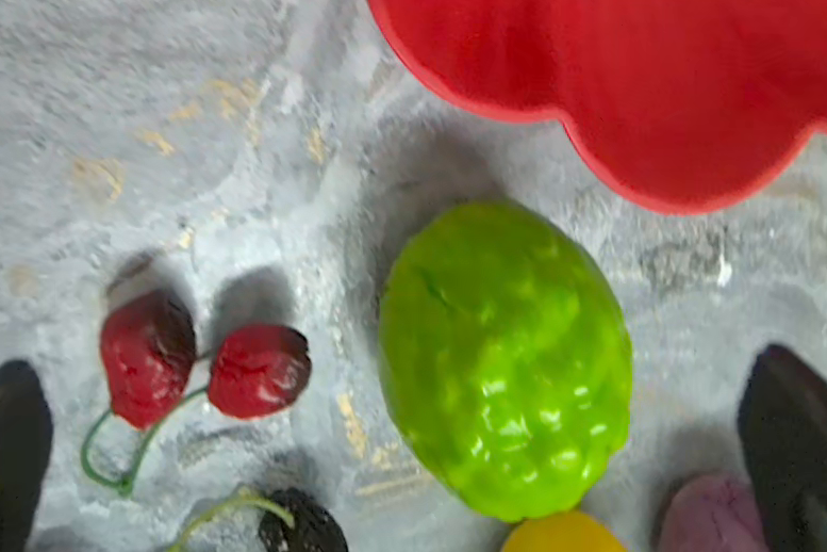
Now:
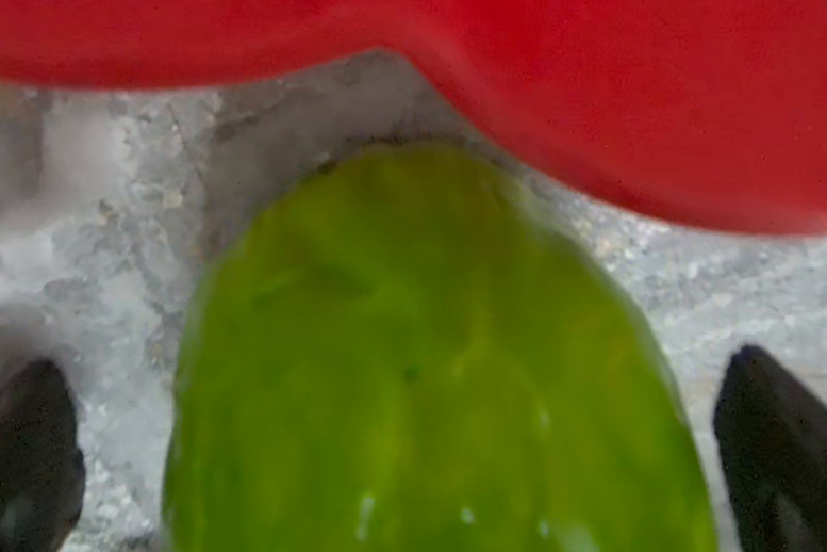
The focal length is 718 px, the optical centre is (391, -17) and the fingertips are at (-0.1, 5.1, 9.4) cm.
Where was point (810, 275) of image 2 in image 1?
[656, 326]
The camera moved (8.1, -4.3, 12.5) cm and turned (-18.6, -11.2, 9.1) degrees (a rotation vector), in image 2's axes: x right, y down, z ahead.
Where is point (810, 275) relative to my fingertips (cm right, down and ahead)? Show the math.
In image 1: (656, 326)
Lens distortion: small, but non-square pixels can throw off triangulation
Depth ≈ 14.2 cm
Right of the camera ≈ 8.3 cm
Down from the camera ≈ 5.4 cm
From the fingertips = (right, down, depth) - fingertips = (8.3, 5.4, 14.2) - (-0.1, 5.1, 9.4) = (8.4, 0.3, 4.8) cm
Would closing now pinch that exact spot? no
